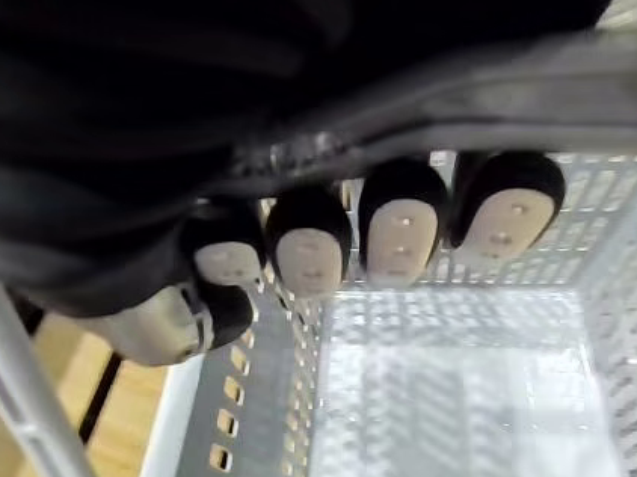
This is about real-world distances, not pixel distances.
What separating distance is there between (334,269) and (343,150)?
27 mm

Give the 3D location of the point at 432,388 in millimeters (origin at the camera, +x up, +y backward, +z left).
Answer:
(-117, -345, -89)

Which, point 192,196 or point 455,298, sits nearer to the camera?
point 192,196

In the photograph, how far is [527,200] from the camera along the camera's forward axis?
0.083m

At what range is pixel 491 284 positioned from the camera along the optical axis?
0.383m

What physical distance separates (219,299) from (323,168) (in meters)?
0.041

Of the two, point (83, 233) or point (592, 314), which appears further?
point (592, 314)

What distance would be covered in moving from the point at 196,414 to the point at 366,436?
0.648 feet

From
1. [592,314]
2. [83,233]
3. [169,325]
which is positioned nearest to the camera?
[83,233]

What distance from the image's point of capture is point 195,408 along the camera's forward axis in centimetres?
16.8

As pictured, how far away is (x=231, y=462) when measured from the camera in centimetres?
19.1

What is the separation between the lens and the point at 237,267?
0.314 feet

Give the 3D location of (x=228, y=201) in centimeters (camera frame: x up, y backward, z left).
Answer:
(0.7, -9.1, 1.8)

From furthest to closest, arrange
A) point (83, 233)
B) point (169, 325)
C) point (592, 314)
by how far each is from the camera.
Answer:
point (592, 314)
point (169, 325)
point (83, 233)

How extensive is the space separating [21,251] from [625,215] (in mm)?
325

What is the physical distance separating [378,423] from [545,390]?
0.416 feet

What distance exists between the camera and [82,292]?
0.072 metres

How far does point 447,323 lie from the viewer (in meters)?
0.375

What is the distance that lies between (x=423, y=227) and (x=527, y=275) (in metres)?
0.311

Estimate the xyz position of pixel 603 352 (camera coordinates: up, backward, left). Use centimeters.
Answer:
(-8.2, -32.4, -20.3)

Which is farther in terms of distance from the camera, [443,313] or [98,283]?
[443,313]

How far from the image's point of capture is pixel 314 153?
0.080 metres

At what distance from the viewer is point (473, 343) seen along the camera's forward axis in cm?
36.2
